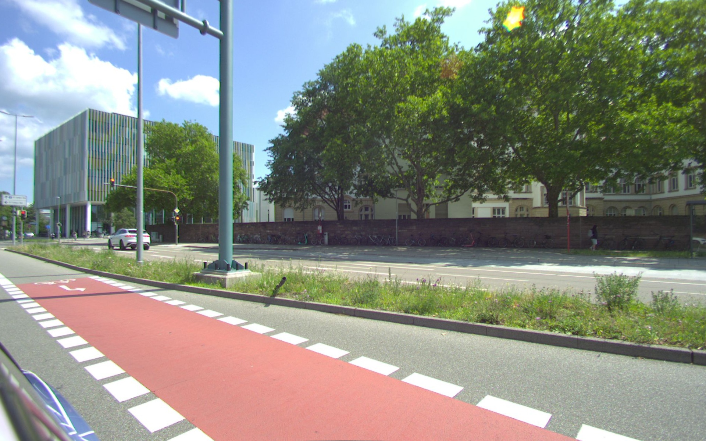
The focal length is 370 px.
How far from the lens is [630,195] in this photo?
2225 inches

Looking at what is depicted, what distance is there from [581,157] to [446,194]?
13203 mm

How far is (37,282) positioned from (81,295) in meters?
3.47

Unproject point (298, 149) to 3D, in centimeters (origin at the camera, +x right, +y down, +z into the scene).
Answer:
(-420, -573, 3108)

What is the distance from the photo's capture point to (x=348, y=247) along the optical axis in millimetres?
31466

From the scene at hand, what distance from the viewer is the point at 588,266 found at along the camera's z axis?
15758 mm

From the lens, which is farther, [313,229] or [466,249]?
[313,229]

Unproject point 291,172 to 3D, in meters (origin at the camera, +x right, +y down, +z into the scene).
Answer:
(-4.71, -3.81, 30.62)

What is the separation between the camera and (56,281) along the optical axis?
10.5 metres

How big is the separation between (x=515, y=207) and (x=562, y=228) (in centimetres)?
3037

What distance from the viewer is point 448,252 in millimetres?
24093

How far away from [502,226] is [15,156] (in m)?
43.9

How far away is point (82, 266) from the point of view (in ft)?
41.9

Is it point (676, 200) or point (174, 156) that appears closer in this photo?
point (174, 156)

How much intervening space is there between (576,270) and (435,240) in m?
14.7

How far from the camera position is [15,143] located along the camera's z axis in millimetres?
34503

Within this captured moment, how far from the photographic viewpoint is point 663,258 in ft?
54.5

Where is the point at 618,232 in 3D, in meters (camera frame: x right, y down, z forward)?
(17.97, 0.84, 24.35)

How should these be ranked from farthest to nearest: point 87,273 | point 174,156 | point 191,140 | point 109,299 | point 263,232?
1. point 191,140
2. point 174,156
3. point 263,232
4. point 87,273
5. point 109,299

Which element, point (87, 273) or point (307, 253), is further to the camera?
point (307, 253)

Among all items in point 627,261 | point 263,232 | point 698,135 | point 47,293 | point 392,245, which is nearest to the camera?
point 47,293

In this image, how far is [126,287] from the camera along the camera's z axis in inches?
357

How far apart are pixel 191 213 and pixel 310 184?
2086 centimetres
